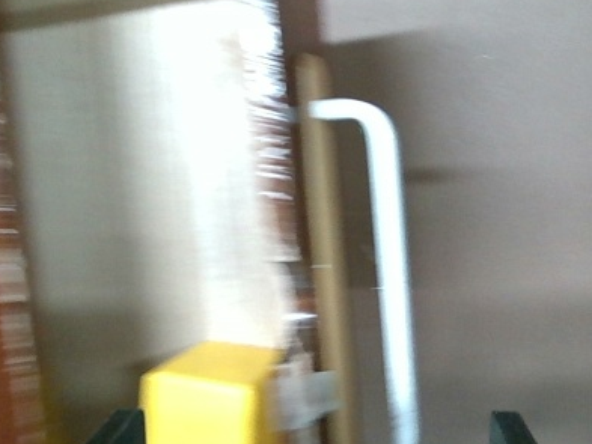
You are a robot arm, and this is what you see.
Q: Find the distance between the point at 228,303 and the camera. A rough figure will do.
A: 0.31 m or so.
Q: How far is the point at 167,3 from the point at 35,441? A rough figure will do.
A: ~0.20 m
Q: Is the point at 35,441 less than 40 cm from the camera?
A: yes
